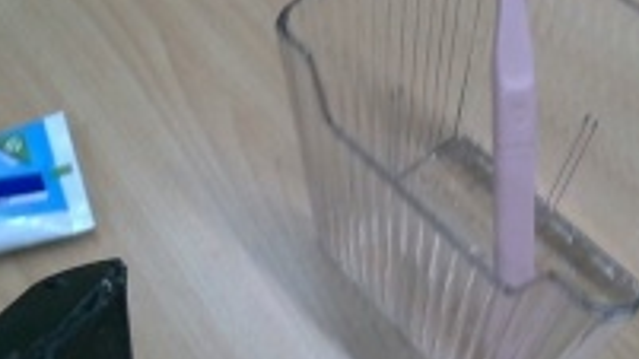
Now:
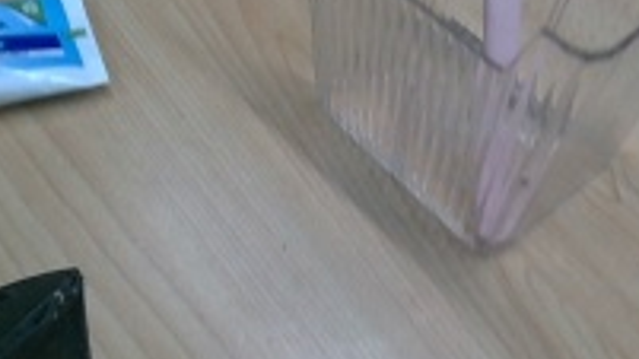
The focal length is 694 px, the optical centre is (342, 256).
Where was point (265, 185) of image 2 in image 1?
[260, 343]
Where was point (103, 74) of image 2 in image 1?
[89, 219]
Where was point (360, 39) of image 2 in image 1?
[355, 210]
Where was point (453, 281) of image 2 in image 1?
out of view
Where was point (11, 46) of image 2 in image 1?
out of view
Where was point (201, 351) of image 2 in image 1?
out of view
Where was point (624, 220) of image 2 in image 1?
out of view
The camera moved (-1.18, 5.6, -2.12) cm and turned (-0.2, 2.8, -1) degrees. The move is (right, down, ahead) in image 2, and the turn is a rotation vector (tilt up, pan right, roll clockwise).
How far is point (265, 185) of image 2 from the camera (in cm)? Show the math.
Same point in image 1: (260, 343)
Lens distortion: small
With the camera's turn undone = (260, 343) rotated by (0.2, -2.8, 1) degrees = (224, 339)
Parallax in y = 339 - 185 = 154 px
Pixels from centre = 339 - 256 = 83 px
Depth = (focal length * move down - pixels from centre * move ahead) / parallax = (694 * 5.6 - 83 * (-2.12)) / 154 = (3886.4 - (-175.96)) / 154 = 4062.36 / 154 = 26.4 cm
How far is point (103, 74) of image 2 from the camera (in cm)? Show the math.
Same point in image 1: (89, 219)
Lens distortion: small
With the camera's turn undone = (89, 219) rotated by (0.2, -2.8, 1) degrees = (51, 211)
Parallax in y = 211 - 74 = 137 px
Pixels from centre = 211 - 256 = -45 px
Depth = (focal length * move down - pixels from centre * move ahead) / parallax = (694 * 5.6 - (-45) * (-2.12)) / 137 = (3886.4 - 95.4) / 137 = 3791 / 137 = 27.7 cm
